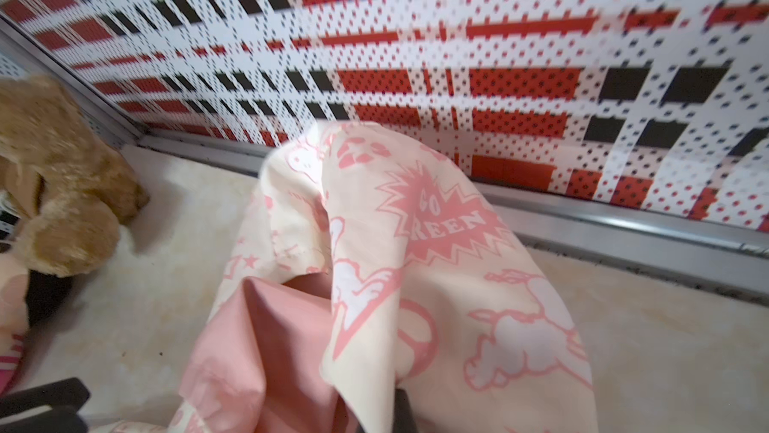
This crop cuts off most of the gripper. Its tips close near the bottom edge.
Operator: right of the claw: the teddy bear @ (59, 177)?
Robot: No.
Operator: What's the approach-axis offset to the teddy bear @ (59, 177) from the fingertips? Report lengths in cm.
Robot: 24.4 centimetres.
